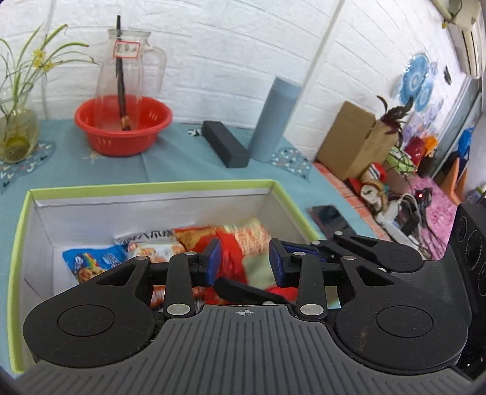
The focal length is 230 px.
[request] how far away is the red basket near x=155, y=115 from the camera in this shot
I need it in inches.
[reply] approx. 16.4 in
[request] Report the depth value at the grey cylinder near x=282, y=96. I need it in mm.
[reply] approx. 413 mm
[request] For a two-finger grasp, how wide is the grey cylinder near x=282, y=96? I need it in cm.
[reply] approx. 5.7 cm
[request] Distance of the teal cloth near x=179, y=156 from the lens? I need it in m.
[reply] approx. 0.404 m
